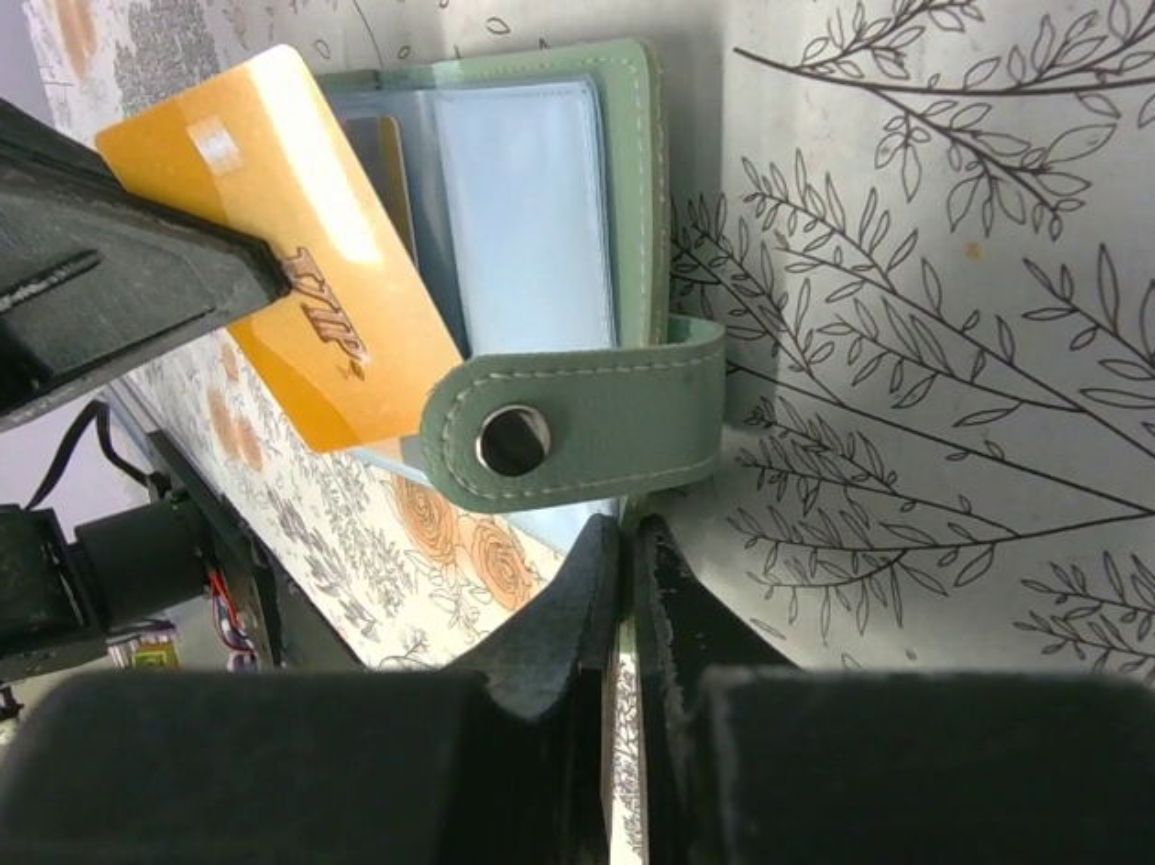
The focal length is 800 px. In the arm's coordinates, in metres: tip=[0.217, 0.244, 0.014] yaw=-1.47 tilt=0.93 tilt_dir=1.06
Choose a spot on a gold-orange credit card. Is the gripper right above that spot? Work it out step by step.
Gold-orange credit card: pixel (239, 154)
Where the gripper would land: (668, 513)
Error right in the picture ≈ -0.082 m
Error up in the picture ≈ 0.066 m
Picture right, in the arm's axes = (cos(yaw), sin(yaw)) = (cos(-1.47), sin(-1.47)) = (0.101, -0.995)
Picture up, in the arm's axes = (-sin(yaw), cos(yaw)) = (0.995, 0.101)
Move = error right × picture right + error up × picture up = -0.082 × (0.101, -0.995) + 0.066 × (0.995, 0.101) = (0.057, 0.088) m
New position = tip + move = (0.217, 0.244) + (0.057, 0.088) = (0.274, 0.332) m
Distance to move = √(0.057² + 0.088²) = 0.105 m
Lined up (within 0.02 m)? 0.105 ≥ 0.02, so no
